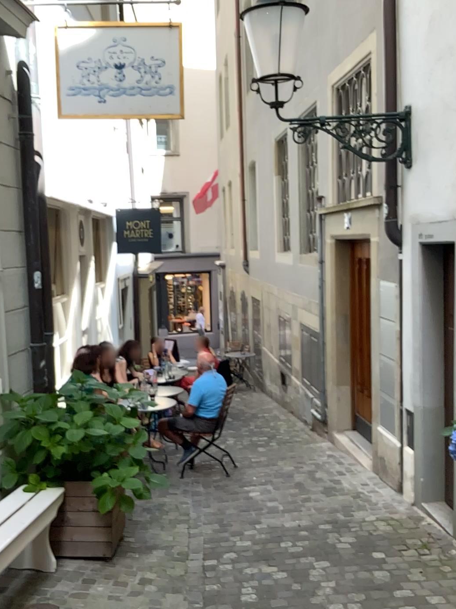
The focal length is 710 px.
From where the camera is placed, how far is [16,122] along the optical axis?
4.92 meters

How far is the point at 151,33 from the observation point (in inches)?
183

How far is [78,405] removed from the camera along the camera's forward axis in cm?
452

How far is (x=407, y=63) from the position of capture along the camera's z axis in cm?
507

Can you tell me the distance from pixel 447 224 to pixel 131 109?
218 cm

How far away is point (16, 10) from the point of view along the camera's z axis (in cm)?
424

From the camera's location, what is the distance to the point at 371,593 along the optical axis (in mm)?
3767

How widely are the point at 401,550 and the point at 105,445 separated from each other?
1.97m

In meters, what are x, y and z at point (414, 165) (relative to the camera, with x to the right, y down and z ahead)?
(1.29, -0.96, 4.97)

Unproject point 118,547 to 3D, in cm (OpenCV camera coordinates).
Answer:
(-71, 157, 452)

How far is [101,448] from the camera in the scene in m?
4.59

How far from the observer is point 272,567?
4227 mm

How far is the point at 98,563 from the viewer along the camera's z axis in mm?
4285

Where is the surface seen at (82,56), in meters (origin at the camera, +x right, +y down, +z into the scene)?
(-0.96, -1.62, 4.63)
